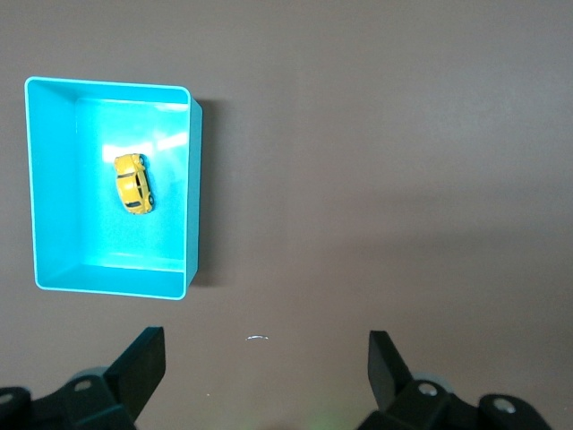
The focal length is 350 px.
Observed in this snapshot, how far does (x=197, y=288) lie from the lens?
646mm

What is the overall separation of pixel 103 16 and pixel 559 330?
3.237 ft

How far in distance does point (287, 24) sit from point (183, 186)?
0.326m

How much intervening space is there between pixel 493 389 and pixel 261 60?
0.750 metres

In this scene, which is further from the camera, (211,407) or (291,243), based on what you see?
(211,407)

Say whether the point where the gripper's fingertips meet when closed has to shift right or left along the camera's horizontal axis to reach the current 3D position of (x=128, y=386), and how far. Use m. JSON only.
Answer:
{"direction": "left", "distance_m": 0.045}

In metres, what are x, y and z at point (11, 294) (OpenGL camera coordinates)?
(-0.528, -0.143, -0.653)

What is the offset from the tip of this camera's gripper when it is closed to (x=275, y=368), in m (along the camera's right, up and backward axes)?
(-0.017, -0.228, -0.505)

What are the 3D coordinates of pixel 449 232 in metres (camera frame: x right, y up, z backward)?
(0.289, -0.024, -0.622)

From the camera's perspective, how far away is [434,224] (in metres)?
0.620

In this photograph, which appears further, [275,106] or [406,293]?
[406,293]

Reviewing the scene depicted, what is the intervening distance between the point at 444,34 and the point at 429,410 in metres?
0.633

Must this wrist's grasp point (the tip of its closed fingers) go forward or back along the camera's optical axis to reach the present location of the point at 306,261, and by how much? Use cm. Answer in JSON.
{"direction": "forward", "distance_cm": 47.0}

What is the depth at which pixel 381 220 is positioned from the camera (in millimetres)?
620

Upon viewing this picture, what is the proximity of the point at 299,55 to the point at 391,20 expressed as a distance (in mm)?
162

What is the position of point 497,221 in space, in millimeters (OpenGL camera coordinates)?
(373, -5, -618)

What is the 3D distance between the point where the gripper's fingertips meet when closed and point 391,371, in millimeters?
66

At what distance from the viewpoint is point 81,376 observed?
0.109 metres

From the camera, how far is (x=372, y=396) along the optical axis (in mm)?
676

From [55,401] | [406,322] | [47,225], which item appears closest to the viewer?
[55,401]

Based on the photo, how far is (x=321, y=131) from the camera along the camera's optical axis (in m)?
0.597

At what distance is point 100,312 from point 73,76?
427 millimetres

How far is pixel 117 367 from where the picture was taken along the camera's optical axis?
117 millimetres

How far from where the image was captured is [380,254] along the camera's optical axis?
63.0cm

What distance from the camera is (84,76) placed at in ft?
1.931

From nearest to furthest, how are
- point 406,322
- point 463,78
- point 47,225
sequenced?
point 47,225 < point 463,78 < point 406,322

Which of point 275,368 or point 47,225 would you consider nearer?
point 47,225
